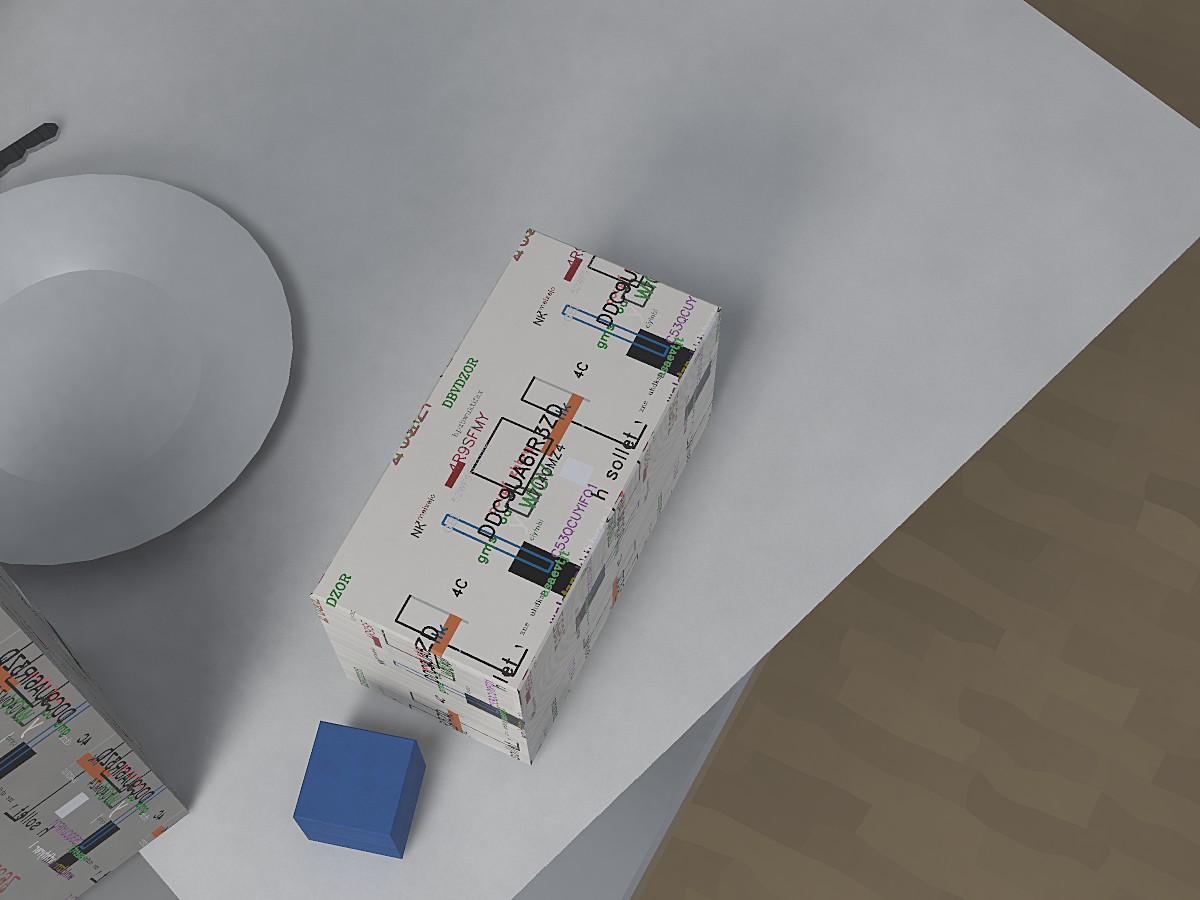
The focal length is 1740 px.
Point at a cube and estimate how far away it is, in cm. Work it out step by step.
Location: (360, 789)
Endpoints: (345, 846), (374, 732)
Span in the image = √((374 − 345)² + (846 − 732)²) = 118 px
Real span ≈ 3.5 cm
Depth = focal length × real span ÷ span in the image = 1740 × 3.5 ÷ 118 = 51.6 cm
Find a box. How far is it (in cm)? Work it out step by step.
Location: (523, 494)
Endpoints: (407, 706), (631, 270)
Span in the image = √((631 − 407)² + (706 − 270)²) = 490 px
Real span ≈ 14.5 cm
Depth = focal length × real span ÷ span in the image = 1740 × 14.5 ÷ 490 = 51.5 cm
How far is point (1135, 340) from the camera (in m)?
1.645
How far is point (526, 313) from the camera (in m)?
0.505
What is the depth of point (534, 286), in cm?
50.9
